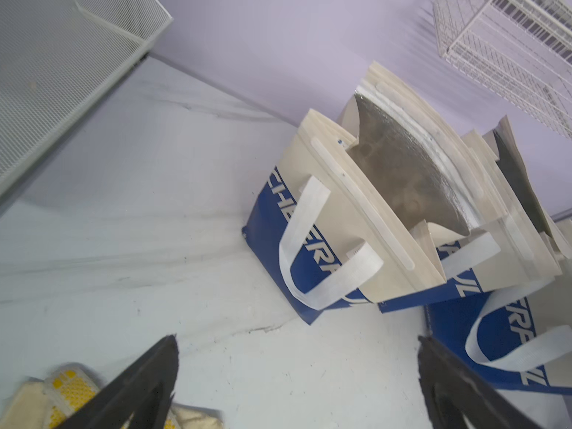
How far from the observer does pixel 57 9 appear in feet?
1.075

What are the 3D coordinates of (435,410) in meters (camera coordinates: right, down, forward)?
(0.051, 0.063, 0.082)

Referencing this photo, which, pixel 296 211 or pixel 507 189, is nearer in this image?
pixel 296 211

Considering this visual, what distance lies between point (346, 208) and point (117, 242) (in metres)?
0.337

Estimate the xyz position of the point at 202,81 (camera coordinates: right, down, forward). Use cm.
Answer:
(-19.3, -29.2, 59.0)

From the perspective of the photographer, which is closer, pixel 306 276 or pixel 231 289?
pixel 306 276

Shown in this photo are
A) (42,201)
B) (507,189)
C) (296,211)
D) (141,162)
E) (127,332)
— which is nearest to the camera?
(296,211)

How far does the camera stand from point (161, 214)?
16.26 inches

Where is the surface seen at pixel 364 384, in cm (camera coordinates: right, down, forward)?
(13.0, 26.1, 40.3)

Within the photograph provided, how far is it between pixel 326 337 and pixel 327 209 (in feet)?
0.861

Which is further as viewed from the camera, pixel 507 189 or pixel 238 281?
pixel 238 281

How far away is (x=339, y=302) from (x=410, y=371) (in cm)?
26.8

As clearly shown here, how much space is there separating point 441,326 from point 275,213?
378mm

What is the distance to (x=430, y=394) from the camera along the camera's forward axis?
0.085 metres

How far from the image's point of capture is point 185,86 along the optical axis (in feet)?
1.780

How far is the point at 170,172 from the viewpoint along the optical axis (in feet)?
1.471

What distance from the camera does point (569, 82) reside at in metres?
0.396

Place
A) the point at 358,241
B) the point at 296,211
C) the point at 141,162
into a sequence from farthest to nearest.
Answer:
the point at 141,162
the point at 296,211
the point at 358,241

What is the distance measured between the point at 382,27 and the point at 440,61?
130mm

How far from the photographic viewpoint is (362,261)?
230mm

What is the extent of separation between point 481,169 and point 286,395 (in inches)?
15.46

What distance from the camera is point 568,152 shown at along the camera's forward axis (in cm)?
53.5

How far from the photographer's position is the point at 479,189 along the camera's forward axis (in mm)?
293
